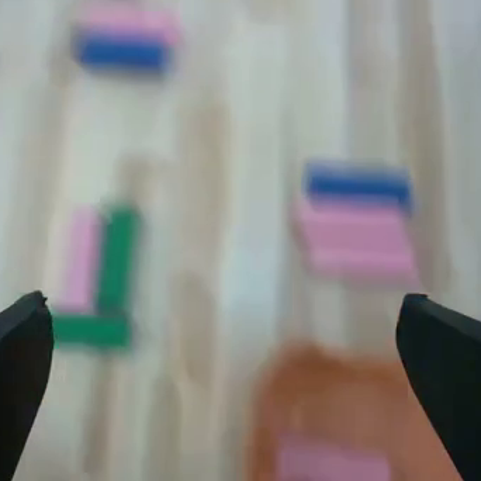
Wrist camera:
Stitching this image onto the left end of a panorama, would the small pink rectangular block near (315, 463) sit nearer the stitch line than the far edge?
(A) yes
(B) no
A

For a narrow frame that holds only half the photo, left or right, which half should go in so the small pink rectangular block near (315, 463) is excluded?
(A) right
(B) left
B

